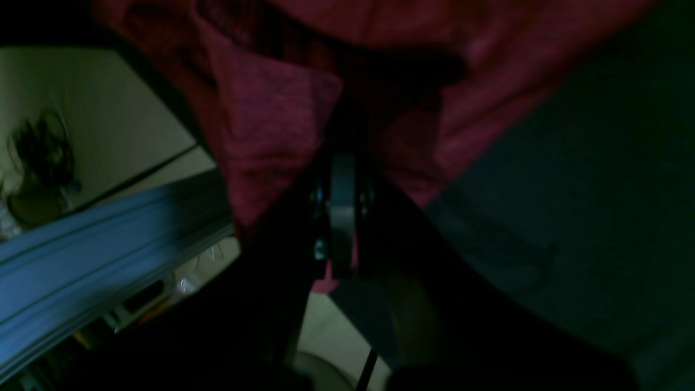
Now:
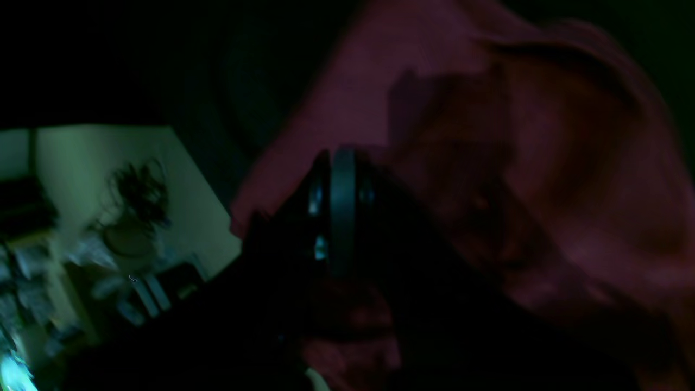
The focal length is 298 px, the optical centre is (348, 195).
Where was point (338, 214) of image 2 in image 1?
moved
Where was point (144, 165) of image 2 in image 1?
[41, 119]
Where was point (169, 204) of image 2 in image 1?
[77, 163]
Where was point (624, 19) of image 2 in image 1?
out of view
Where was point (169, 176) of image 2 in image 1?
[73, 129]
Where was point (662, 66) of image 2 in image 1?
out of view
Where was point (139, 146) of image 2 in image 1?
[28, 95]
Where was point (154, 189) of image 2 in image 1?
[56, 147]
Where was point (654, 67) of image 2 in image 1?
out of view
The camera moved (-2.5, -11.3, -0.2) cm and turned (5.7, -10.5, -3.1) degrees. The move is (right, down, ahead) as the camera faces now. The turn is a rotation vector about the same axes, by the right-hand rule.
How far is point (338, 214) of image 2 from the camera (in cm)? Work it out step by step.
Match in image 1: it moved, so can't triangulate
Depth by eye: about 9.1 cm
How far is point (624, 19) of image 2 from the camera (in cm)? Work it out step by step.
Match in image 1: out of view, so can't triangulate
Depth by eye: about 9.4 cm
